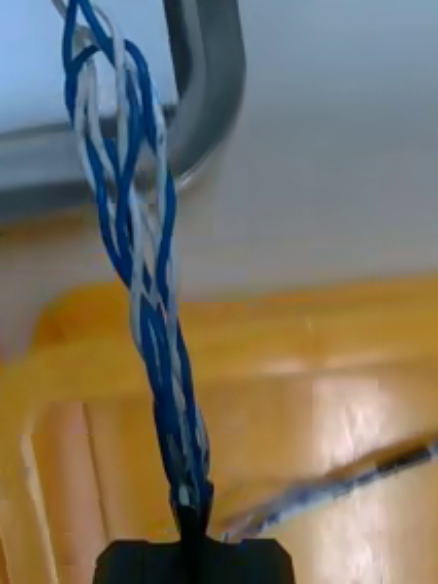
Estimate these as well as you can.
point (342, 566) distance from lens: 32.7 centimetres
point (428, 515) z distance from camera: 32.2 centimetres
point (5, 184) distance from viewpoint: 24.0 centimetres
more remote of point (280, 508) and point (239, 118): point (280, 508)
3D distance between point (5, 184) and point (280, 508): 15.9 centimetres
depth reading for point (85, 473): 30.0 centimetres
